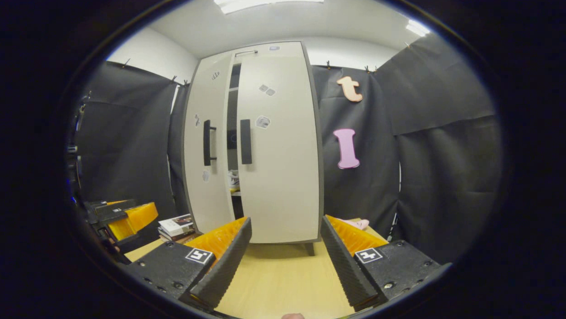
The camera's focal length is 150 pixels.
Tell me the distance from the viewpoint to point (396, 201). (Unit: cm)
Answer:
90.7 cm
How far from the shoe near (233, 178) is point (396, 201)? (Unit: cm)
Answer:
124.3 cm
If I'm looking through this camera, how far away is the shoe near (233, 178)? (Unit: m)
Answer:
0.485 m
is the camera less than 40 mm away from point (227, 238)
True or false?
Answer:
false
